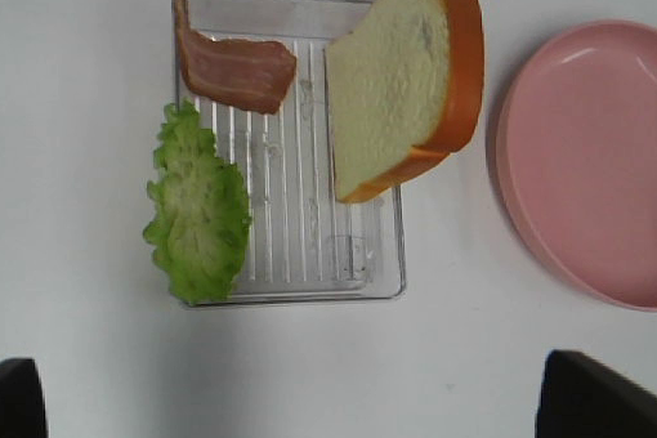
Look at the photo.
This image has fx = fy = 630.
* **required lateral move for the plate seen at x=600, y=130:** right
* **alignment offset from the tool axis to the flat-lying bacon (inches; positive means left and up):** 1.0, 0.9
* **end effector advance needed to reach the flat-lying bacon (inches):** 12.6
